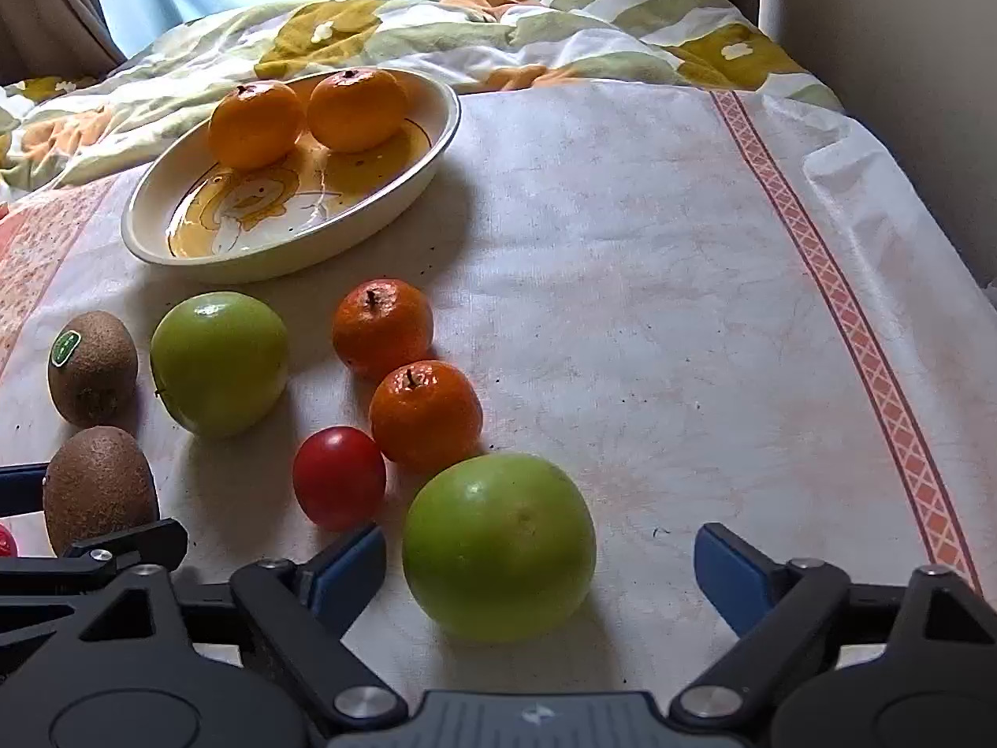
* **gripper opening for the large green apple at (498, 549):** 49 millimetres
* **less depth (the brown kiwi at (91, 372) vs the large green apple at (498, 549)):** the large green apple
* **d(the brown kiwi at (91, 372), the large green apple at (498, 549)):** 193 millimetres
